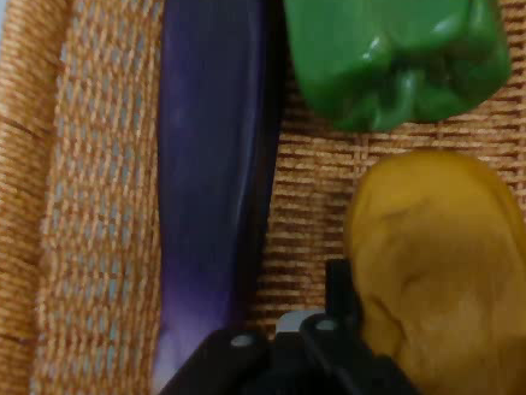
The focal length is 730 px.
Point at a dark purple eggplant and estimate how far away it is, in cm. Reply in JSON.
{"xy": [218, 155], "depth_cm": 23.7}
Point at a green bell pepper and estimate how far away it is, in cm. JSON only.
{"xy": [392, 22], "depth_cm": 20.4}
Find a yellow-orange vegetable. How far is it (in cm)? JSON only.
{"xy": [444, 273], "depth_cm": 16.9}
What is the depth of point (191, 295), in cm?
23.5
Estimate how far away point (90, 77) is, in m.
0.255
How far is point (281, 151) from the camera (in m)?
0.265
